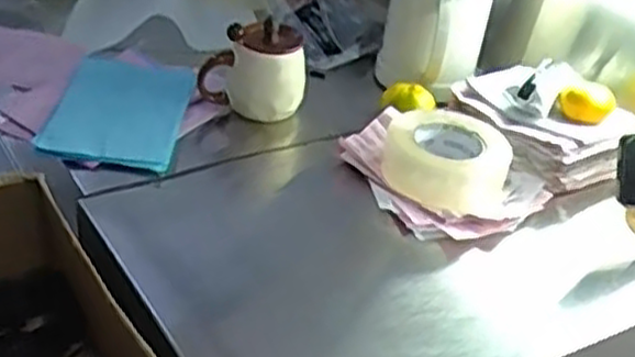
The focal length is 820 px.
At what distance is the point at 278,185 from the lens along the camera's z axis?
1.030m

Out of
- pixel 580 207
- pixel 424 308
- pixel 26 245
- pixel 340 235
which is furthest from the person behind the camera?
pixel 340 235

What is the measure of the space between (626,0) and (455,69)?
0.339 meters

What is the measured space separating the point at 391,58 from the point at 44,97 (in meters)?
0.461

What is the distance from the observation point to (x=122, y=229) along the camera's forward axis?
0.942 metres

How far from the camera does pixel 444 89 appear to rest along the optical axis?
42.04 inches

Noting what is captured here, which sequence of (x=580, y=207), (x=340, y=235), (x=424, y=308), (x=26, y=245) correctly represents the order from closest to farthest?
(x=424, y=308) → (x=26, y=245) → (x=580, y=207) → (x=340, y=235)

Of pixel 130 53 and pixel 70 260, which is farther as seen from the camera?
pixel 130 53

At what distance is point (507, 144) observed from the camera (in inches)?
35.94

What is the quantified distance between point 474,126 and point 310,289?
36.5 cm

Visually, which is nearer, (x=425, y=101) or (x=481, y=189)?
(x=481, y=189)

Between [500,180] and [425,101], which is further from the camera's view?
[425,101]

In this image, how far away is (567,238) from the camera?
0.986 m

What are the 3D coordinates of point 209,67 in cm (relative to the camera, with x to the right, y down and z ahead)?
(-13.0, -13.3, 98.3)

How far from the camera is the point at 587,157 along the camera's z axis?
3.066ft

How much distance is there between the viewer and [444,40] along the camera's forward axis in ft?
3.381

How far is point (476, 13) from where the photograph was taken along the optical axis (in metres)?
1.061

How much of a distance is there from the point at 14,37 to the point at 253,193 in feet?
1.235

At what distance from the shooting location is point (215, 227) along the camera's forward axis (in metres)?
1.054

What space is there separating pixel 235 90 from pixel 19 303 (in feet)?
1.162

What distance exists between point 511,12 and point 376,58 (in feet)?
0.674

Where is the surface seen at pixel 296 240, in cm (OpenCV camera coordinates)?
(-2.9, 8.3, 110.4)

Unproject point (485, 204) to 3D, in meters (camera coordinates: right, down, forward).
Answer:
(0.183, 0.029, 0.904)
